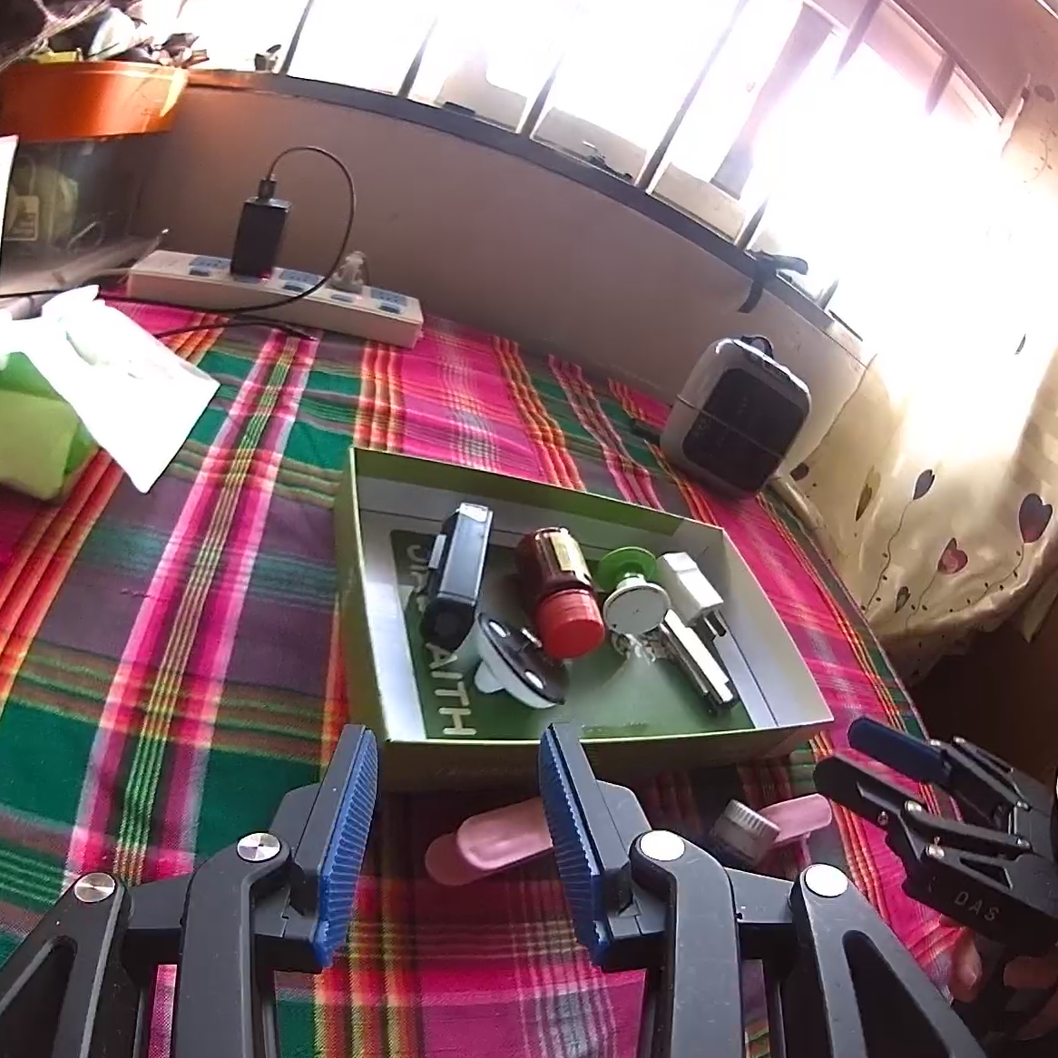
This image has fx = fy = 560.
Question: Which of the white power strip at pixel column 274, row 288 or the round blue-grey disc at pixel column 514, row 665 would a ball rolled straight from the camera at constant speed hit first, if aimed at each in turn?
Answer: The round blue-grey disc

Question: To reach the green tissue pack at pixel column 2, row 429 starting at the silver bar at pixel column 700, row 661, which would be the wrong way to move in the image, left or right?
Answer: Right

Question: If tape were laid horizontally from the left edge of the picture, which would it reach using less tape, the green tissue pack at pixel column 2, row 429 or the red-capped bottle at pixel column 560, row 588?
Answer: The green tissue pack

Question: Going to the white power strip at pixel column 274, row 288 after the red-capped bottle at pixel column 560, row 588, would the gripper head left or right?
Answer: Left

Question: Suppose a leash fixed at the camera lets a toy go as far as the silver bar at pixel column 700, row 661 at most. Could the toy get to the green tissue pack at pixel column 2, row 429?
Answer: Yes

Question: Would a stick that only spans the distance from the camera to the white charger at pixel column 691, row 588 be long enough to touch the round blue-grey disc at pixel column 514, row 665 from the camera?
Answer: Yes

